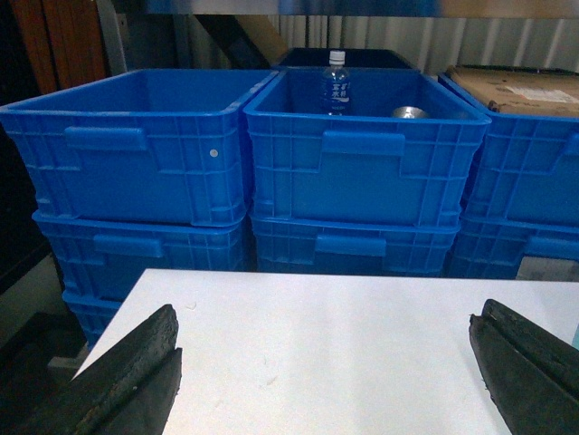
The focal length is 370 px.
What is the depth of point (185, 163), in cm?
47.2
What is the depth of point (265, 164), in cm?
50.9
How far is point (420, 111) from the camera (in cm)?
63.8
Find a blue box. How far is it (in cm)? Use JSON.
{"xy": [368, 167], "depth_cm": 49.3}
